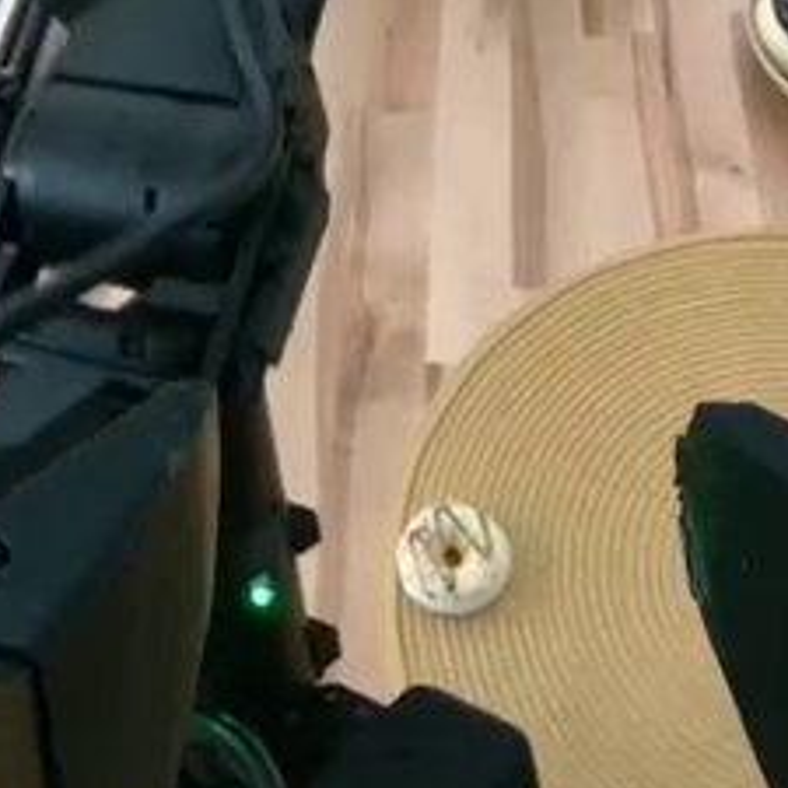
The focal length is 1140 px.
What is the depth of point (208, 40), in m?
0.286
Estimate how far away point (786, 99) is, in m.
0.643
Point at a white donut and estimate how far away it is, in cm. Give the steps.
Pixel: (453, 555)
Opposite edges: (405, 536), (502, 584)
Size in pixels = sqrt((502 - 405)^2 + (584 - 536)^2) = 108 px
Actual size ≈ 4.7 cm
Depth = focal length * actual size / size in pixels = 1140 * 4.7 / 108 = 49.6 cm
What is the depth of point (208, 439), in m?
0.098
